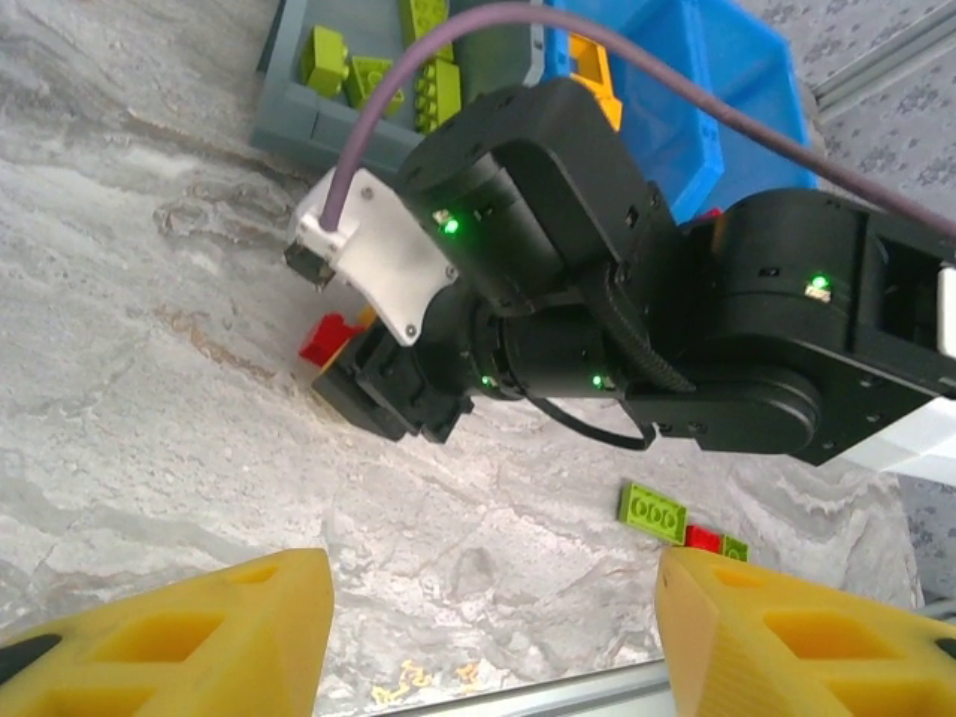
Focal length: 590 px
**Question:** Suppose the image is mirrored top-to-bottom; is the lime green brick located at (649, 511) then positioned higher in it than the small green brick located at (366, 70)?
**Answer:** Yes

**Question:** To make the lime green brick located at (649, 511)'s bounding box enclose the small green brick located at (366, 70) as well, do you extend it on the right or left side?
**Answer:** Left

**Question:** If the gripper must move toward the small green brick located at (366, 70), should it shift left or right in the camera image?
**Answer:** Left

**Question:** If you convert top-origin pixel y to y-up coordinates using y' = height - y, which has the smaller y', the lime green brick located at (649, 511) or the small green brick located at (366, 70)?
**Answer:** The lime green brick

